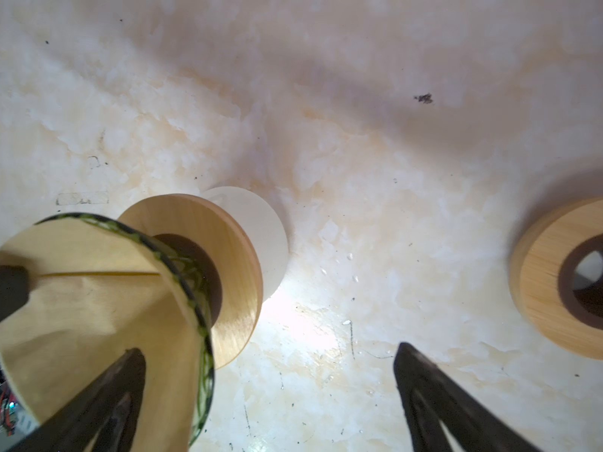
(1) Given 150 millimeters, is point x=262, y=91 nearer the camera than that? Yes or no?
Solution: No
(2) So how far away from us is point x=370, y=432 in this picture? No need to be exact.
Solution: 253 millimeters
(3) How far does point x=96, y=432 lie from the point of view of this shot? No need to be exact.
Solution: 66 millimeters
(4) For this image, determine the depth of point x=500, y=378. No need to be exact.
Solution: 232 millimeters
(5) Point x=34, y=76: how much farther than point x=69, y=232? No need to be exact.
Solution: 141 millimeters
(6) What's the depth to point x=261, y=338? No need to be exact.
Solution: 247 millimeters
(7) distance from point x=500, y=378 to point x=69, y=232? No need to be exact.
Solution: 305 millimeters
